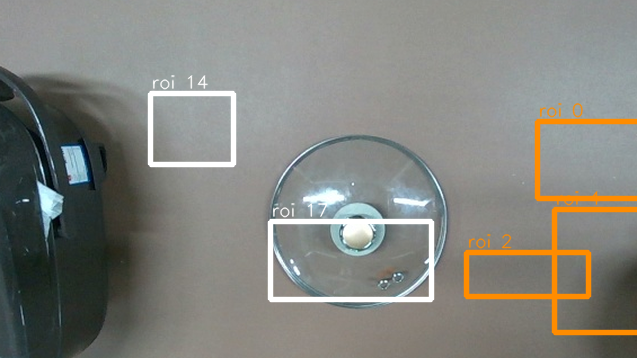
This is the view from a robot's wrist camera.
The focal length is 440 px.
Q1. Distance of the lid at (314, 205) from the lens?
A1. 59.2 centimetres

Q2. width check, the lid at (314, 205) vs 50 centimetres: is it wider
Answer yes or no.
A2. no

